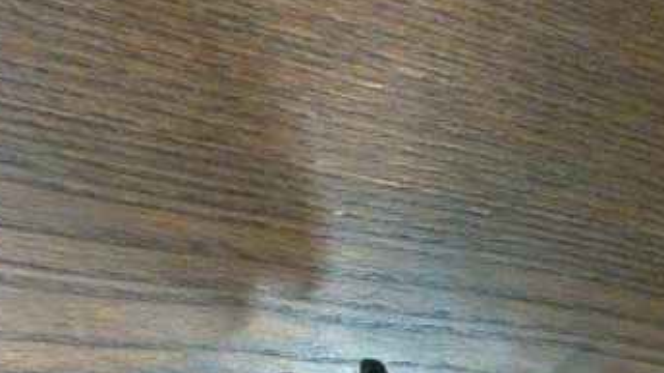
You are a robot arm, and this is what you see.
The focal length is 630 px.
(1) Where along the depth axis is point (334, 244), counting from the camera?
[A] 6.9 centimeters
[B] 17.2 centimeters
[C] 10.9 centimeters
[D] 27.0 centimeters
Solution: [C]
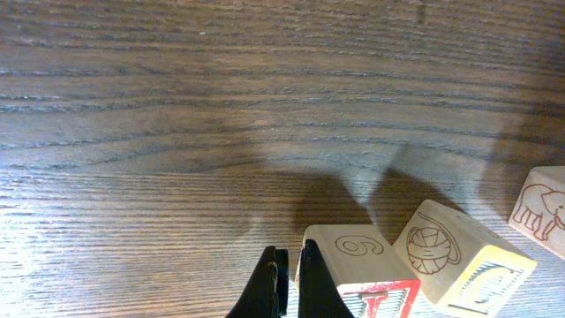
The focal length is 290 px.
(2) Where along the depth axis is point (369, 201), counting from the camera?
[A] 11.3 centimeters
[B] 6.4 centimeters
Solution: [A]
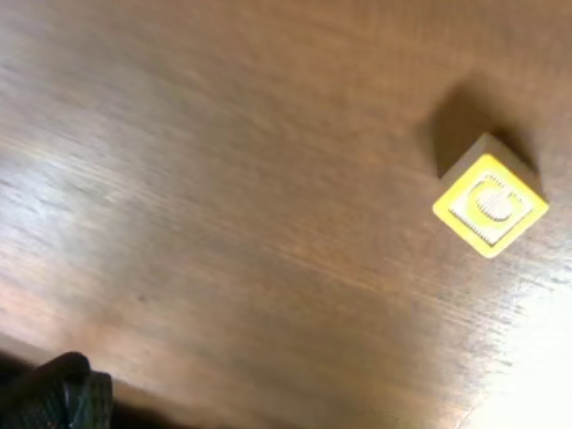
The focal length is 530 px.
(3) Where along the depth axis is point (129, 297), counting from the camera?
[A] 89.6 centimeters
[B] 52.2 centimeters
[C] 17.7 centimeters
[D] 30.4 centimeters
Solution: [D]
